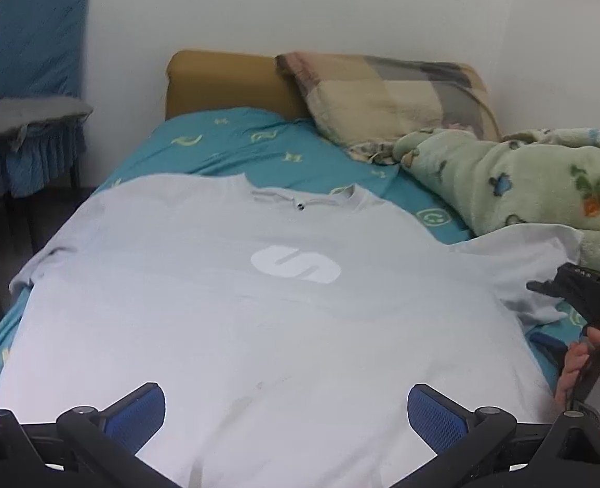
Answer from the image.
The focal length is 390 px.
Checking: how far is the pillow at (394,94) from my camera right now? No need to be exact.
1.02 m
Give the depth of the point at (402,155) relative to the camera. No need to be exact.
0.92 m
How far back from the lens is the point at (269,309)? No need to be exact.
0.36 m
What's the range from the camera to the point at (516,459)? No need to be exact.
0.08 m
Which of the point at (142,110) and the point at (583,278) is at the front, depth-wise?
the point at (583,278)
Find the depth of the point at (532,261). No need to be exact.
0.51 m
I want to know how far the point at (32,147) is from the camera. No need to be exact.
0.82 m
I'd like to know the distance between the pillow at (394,94) and the point at (402,155). No need to be exact.
0.23 m
